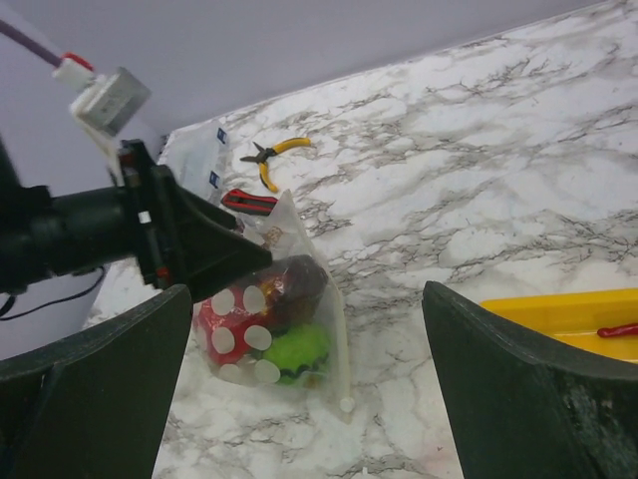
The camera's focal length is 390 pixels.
Is the surface at column 287, row 70 less than 98 cm from the camera? Return a boolean.
Answer:
true
How much distance separates the camera from the surface at column 268, row 398? [cm]
Answer:
49.5
From this vantage point, how far off is the surface at column 397, row 41? [cm]
Answer:
67.0
